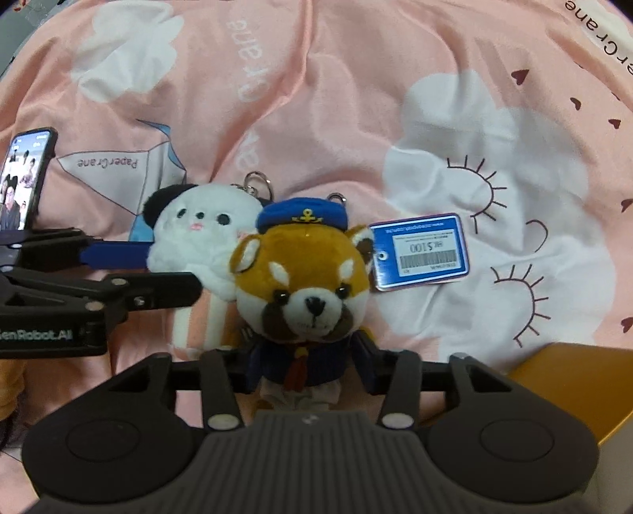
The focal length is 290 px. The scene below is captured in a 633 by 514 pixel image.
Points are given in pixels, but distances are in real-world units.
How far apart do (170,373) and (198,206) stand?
0.117 meters

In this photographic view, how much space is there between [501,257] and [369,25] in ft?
0.616

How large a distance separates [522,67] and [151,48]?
0.906 feet

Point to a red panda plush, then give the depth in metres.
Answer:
[305,285], 0.114 metres

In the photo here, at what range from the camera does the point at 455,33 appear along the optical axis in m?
0.146

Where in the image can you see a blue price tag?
(419, 251)

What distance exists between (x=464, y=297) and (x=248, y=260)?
0.132m

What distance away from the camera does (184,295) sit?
0.157 m

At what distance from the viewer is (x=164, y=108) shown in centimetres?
18.0

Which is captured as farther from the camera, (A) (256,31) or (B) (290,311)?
(A) (256,31)

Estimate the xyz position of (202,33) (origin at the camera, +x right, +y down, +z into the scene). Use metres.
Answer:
(-0.088, -0.183, 0.169)

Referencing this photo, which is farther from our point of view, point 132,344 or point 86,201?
point 132,344

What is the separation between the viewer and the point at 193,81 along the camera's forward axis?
0.577ft

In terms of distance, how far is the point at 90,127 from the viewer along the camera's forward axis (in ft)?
0.544

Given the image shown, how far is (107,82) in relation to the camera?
16.1 cm

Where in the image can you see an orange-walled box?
(554, 368)

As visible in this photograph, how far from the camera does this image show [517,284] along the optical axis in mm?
156

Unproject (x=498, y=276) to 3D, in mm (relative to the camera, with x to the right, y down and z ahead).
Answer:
(119, 8, 162)

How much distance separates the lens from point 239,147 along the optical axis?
20.9cm
